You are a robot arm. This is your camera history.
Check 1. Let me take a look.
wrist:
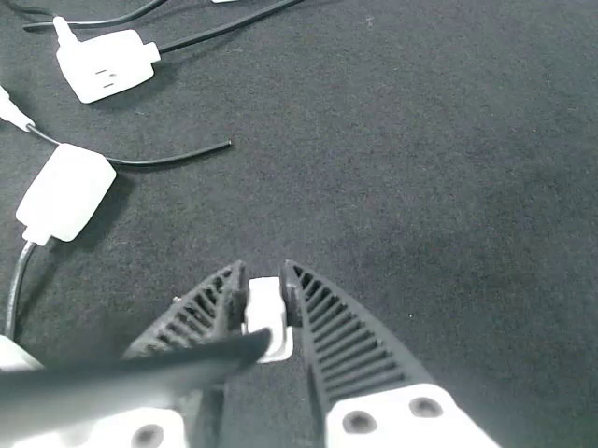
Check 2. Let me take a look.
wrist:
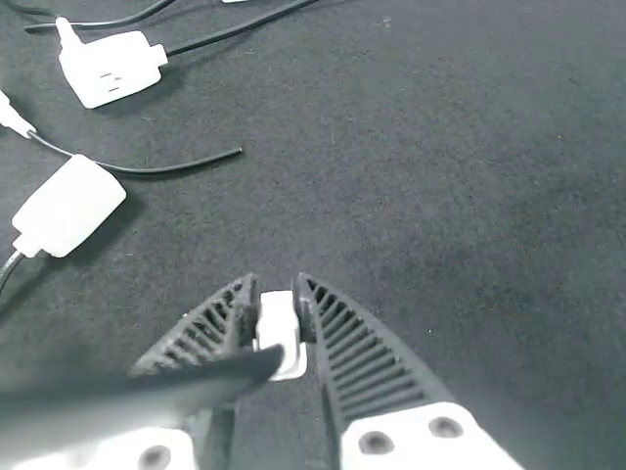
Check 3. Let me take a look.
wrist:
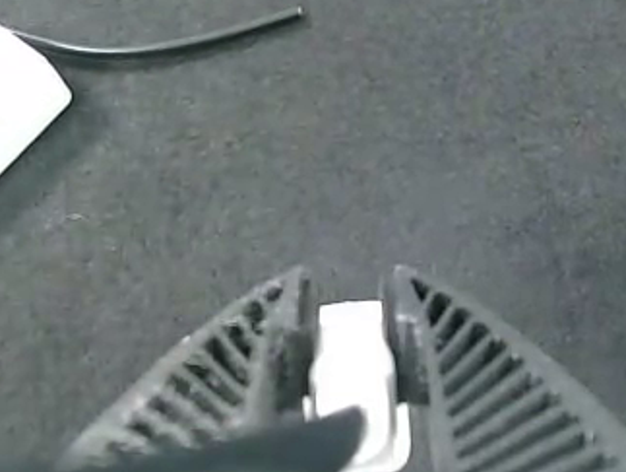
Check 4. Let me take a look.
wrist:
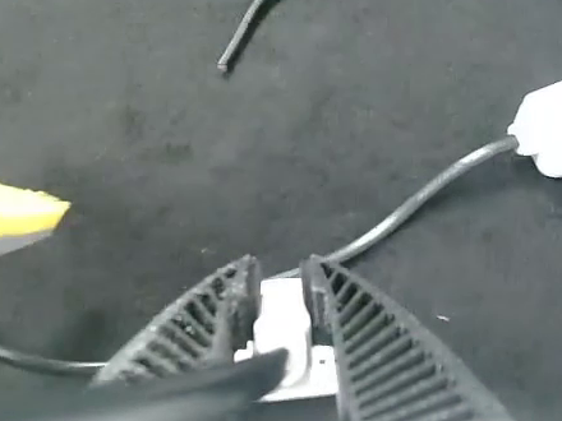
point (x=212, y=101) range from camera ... 24 cm
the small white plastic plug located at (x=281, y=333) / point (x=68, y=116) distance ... 16 cm
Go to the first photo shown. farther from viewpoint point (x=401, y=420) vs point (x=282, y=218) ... point (x=282, y=218)
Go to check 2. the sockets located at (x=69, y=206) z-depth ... 22 cm
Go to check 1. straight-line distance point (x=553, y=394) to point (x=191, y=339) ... 17 cm
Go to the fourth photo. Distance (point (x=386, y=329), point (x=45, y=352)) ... 14 cm
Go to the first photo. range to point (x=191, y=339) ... 10 cm
